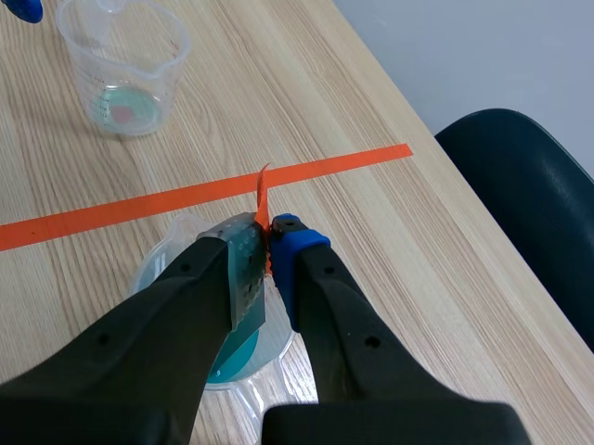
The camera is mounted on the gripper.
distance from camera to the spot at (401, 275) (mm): 369
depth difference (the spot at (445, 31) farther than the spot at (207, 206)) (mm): 571
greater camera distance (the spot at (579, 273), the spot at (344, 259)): spot at (579, 273)
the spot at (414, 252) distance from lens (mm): 391
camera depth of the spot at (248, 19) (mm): 492
